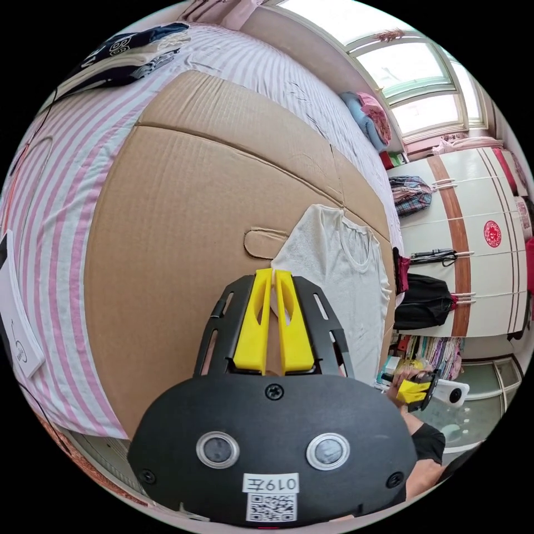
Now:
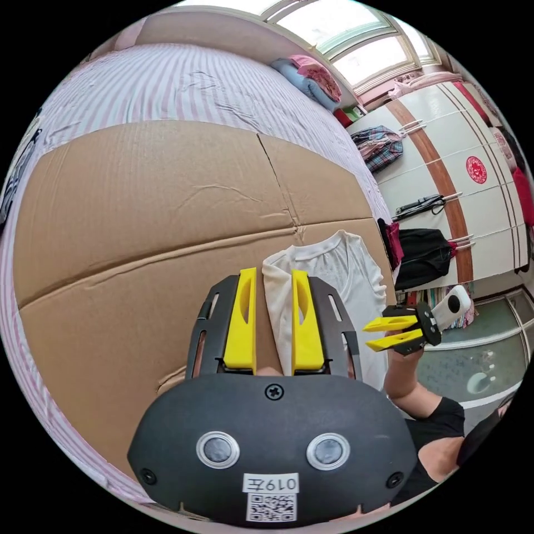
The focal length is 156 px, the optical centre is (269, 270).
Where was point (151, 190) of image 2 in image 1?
[280, 138]
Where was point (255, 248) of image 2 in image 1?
[322, 199]
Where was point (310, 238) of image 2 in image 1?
[349, 217]
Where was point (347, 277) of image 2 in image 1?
[366, 260]
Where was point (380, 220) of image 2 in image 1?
[395, 249]
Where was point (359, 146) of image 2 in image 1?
[393, 189]
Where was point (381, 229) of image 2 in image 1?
[394, 256]
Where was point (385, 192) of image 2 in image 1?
[405, 236]
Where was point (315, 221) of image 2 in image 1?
[353, 211]
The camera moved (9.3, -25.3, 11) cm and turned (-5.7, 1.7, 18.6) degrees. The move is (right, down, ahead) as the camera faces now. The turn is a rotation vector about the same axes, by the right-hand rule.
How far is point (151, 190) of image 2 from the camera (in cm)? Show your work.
Same point in image 1: (280, 138)
Lens distortion: too large to triangulate
Depth by eye ≈ 19.4 cm
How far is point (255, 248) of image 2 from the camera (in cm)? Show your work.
Same point in image 1: (322, 199)
Lens distortion: too large to triangulate
Depth by eye ≈ 30.0 cm
